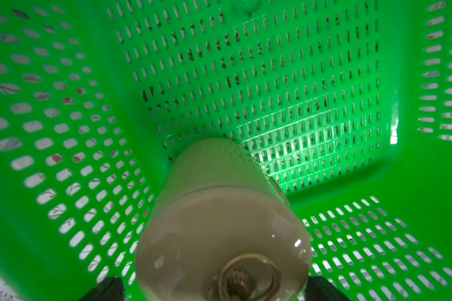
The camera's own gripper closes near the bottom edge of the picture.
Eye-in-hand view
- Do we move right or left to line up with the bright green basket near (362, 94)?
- Right, no doubt.
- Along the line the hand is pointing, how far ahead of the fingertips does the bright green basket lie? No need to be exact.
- That'd be 10 cm.
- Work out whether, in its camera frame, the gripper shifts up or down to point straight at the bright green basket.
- The answer is up.
